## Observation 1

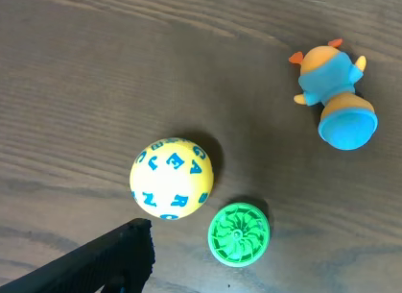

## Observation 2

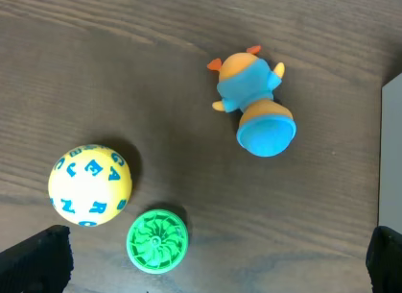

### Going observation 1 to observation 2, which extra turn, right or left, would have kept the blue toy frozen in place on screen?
Left.

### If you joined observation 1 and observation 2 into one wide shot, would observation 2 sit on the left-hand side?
No.

